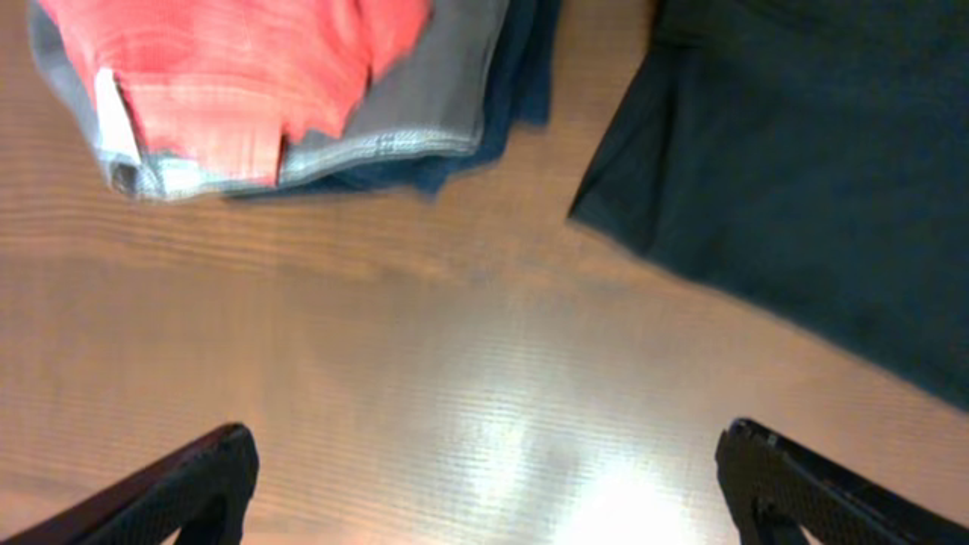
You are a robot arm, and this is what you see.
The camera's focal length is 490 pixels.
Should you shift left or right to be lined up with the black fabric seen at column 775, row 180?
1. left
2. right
2. right

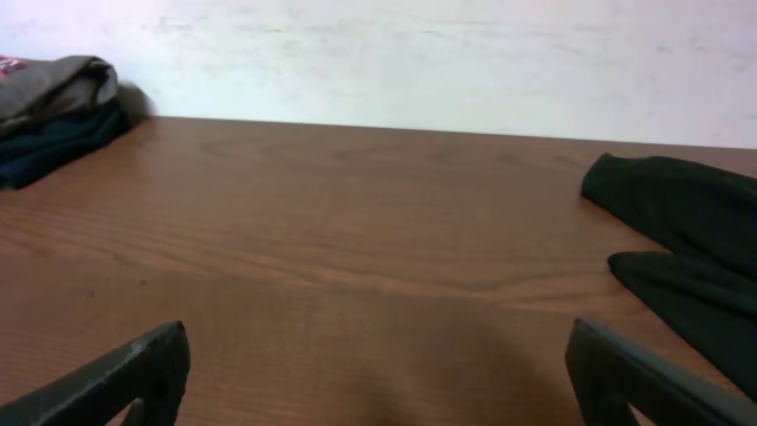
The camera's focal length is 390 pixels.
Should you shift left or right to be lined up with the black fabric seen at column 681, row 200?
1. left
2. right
2. right

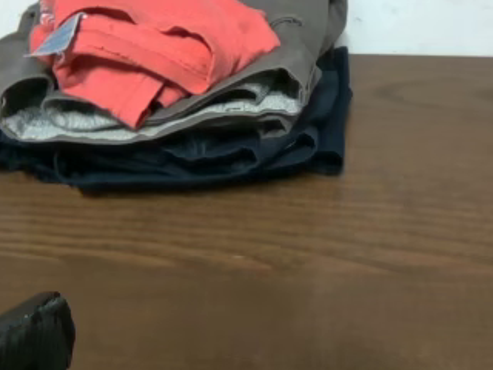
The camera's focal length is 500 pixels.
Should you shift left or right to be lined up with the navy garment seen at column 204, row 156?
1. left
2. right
1. left

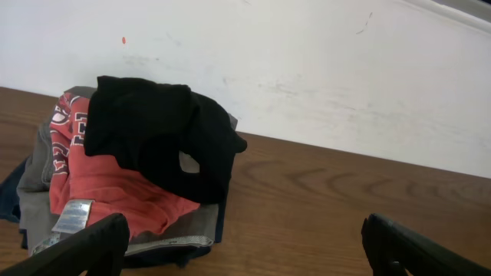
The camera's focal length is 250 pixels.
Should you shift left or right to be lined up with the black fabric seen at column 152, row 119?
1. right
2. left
2. left

